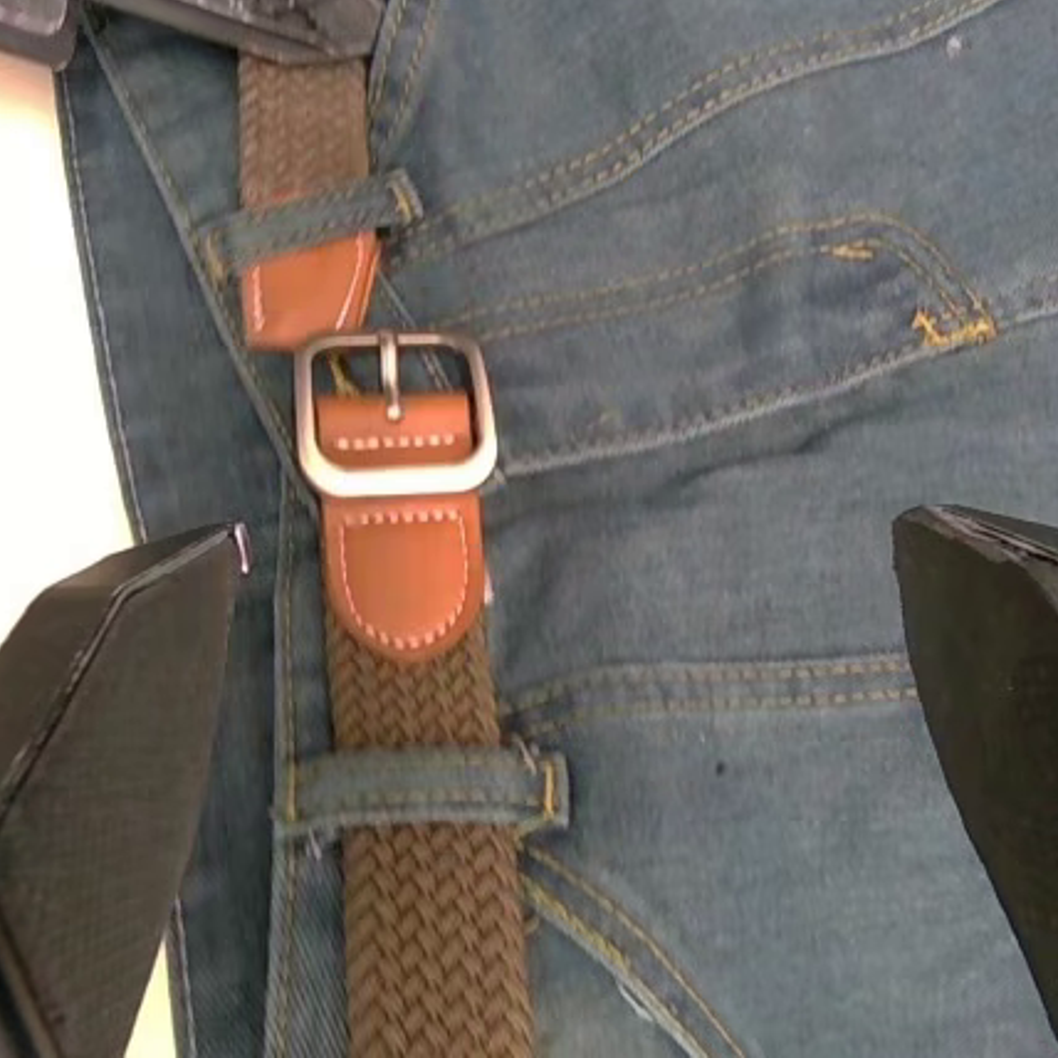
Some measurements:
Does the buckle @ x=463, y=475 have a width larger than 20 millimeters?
yes
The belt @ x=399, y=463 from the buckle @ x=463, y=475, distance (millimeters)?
13 millimeters
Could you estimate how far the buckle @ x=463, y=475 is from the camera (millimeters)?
193 millimeters
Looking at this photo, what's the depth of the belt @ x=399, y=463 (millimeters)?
193 millimeters
